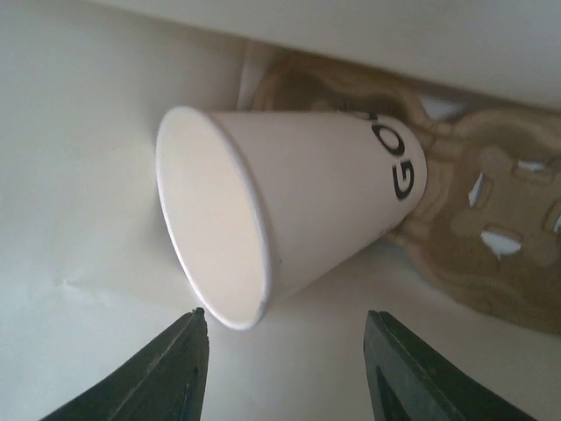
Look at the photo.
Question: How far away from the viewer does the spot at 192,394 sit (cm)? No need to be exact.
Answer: roughly 8 cm

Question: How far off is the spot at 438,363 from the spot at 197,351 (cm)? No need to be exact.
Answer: roughly 6 cm

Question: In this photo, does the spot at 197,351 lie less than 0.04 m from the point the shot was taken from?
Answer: no

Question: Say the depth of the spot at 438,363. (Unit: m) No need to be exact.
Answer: roughly 0.06 m

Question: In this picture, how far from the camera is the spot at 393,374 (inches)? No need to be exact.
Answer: roughly 3 in

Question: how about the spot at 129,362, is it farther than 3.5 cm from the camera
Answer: yes

